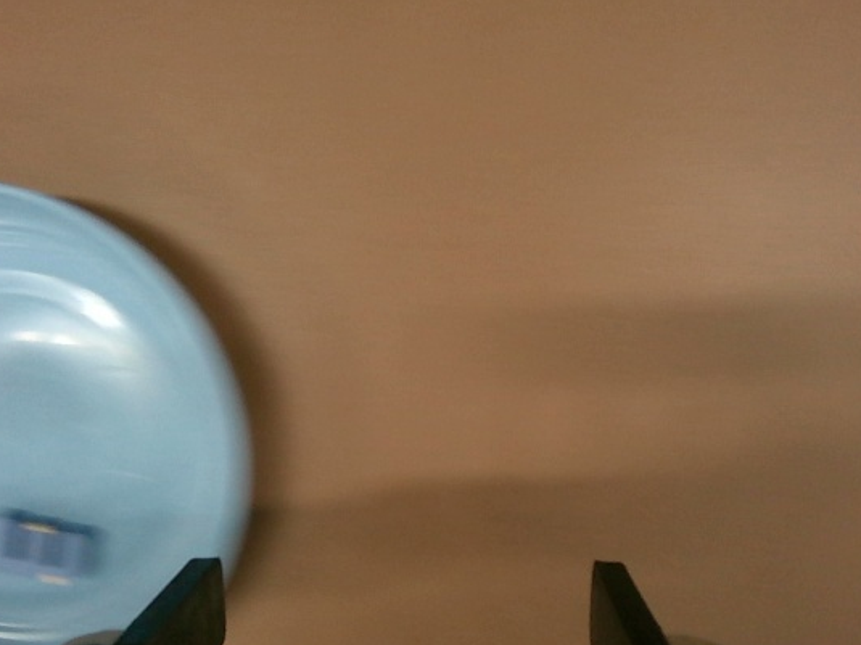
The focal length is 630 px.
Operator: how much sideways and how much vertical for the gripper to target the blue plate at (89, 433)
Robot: Left by 13.1 centimetres; up by 2.6 centimetres.
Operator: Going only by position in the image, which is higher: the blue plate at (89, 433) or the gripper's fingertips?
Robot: The blue plate at (89, 433).
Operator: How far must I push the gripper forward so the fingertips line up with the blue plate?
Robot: Roughly 8.4 centimetres.
